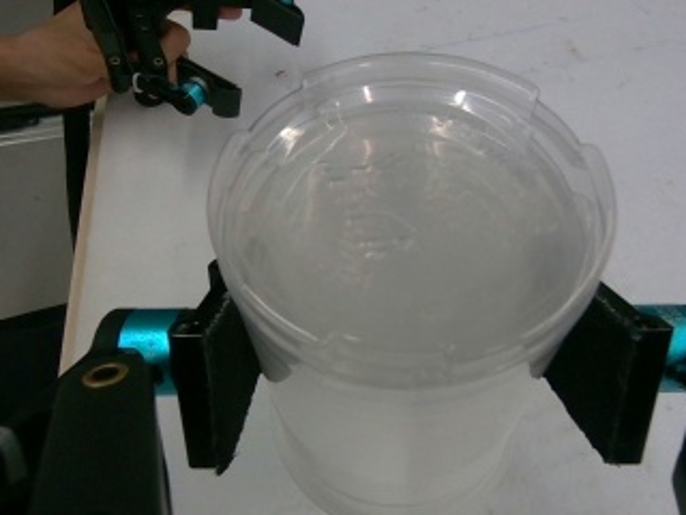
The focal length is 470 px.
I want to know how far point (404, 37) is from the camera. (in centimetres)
39.6 cm

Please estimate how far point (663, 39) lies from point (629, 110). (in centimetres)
9.6 cm

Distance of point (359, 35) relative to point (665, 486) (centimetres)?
37.8 cm

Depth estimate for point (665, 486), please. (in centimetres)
19.7 cm

